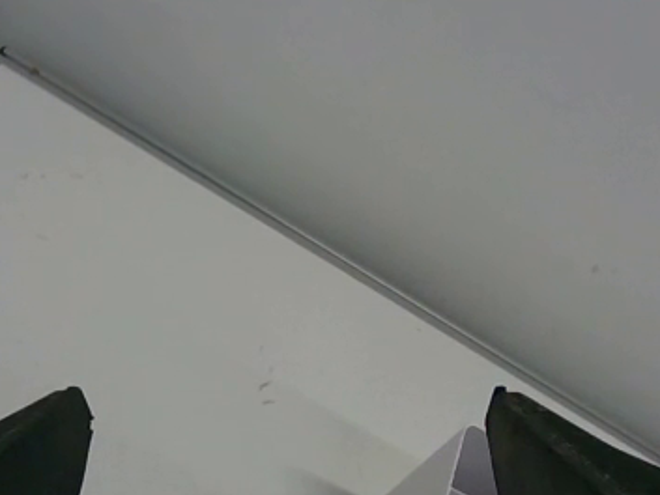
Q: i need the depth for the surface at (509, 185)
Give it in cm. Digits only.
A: 83.1
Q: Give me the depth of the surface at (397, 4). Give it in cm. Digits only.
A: 74.2
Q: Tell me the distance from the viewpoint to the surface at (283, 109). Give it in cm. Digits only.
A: 81.8
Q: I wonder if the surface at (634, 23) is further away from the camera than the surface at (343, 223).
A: no
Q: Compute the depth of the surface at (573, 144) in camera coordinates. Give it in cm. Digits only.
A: 79.5
